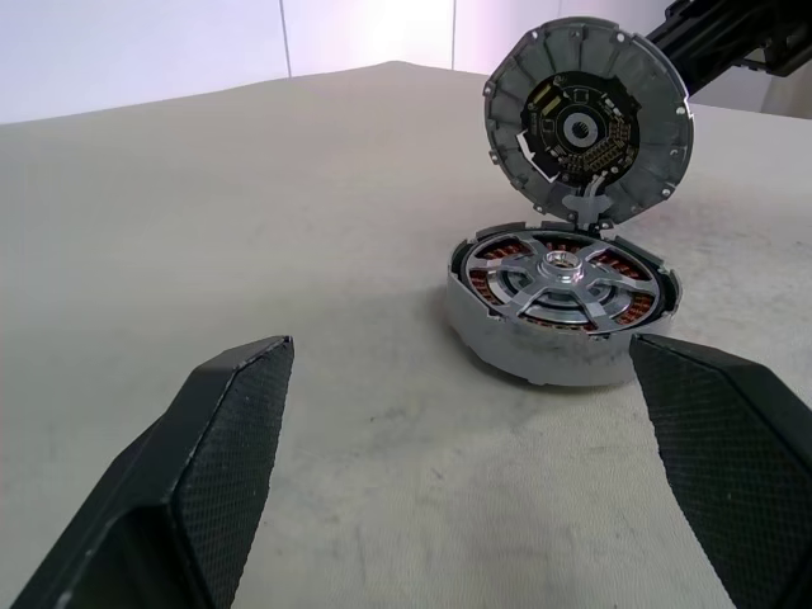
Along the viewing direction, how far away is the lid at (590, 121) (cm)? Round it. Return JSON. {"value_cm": 21}
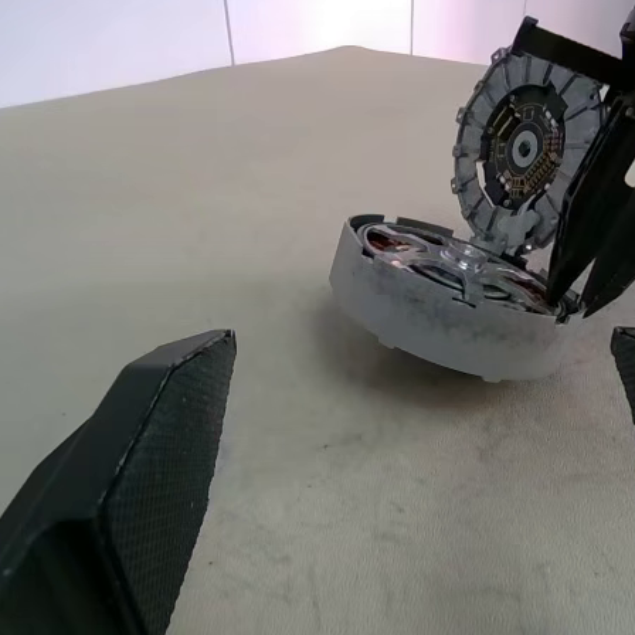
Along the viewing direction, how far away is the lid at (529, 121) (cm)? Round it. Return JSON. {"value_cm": 21}
